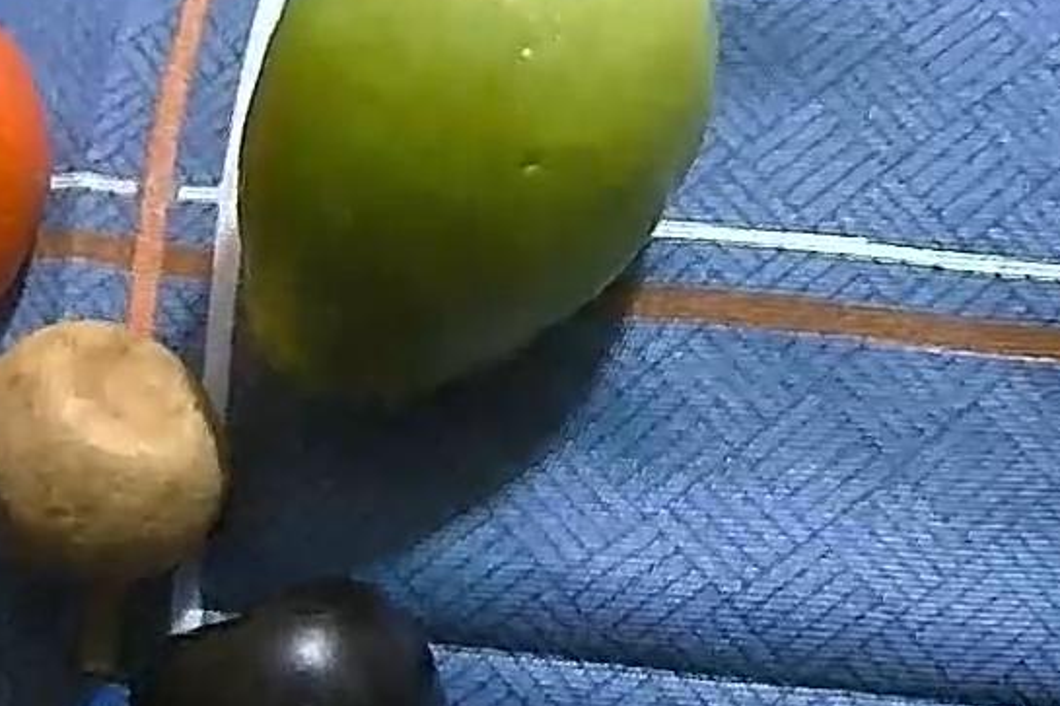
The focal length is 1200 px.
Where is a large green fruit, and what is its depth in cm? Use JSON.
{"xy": [475, 125], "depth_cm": 9.0}
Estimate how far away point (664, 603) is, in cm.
10.9
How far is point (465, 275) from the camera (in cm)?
9.4
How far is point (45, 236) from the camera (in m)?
0.120
